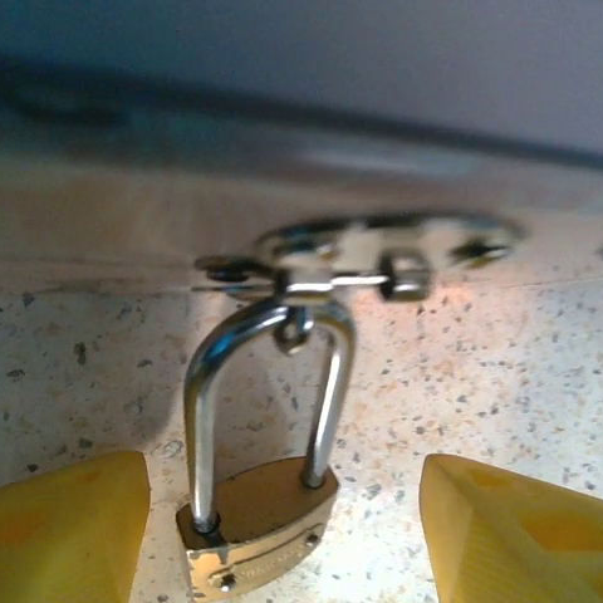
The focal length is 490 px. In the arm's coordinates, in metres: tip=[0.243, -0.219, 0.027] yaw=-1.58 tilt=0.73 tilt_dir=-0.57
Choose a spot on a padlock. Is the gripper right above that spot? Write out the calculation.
Padlock: pixel (258, 528)
Where the gripper would land: (258, 467)
Error right in the image ~ -0.004 m
Error up in the image ~ -0.009 m
Image right, in the arm's axes = (cos(yaw), sin(yaw)) = (cos(-1.58), sin(-1.58)) = (-0.009, -1.000)
Image up, in the arm's axes = (-sin(yaw), cos(yaw)) = (1.000, -0.009)
Move = error right * image right + error up * image up = -0.004 * (-0.009, -1.000) + (-0.009) * (1.000, -0.009) = (-0.009, 0.004) m
New position = tip + move = (0.243, -0.219) + (-0.009, 0.004) = (0.234, -0.215) m
Distance to move = sqrt((-0.009)**2 + 0.004**2) = 0.010 m
Lined up (within 0.02 m)? 0.010 < 0.02, so yes
